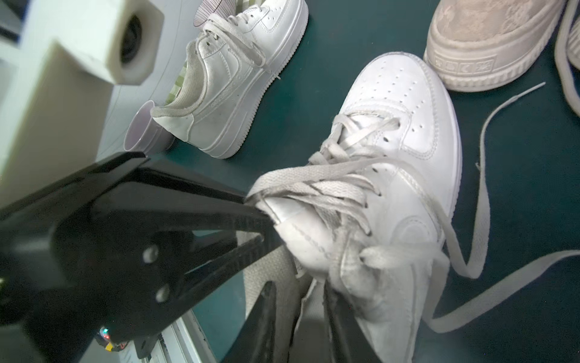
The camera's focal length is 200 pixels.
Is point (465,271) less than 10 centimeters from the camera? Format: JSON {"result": false}
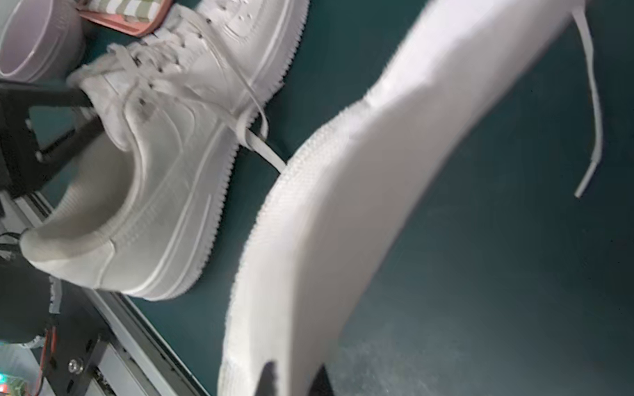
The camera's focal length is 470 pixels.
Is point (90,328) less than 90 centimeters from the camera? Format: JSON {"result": true}
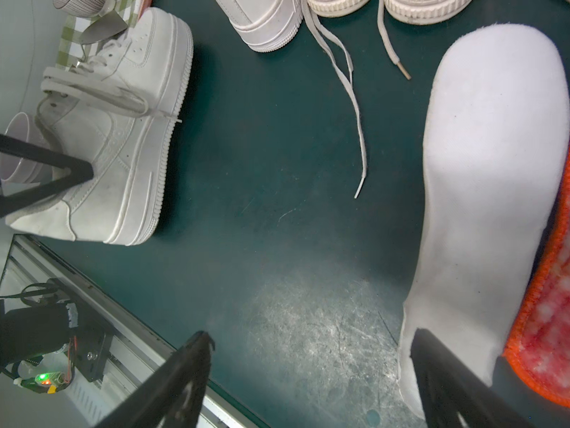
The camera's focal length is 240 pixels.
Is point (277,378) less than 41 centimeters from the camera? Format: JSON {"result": true}
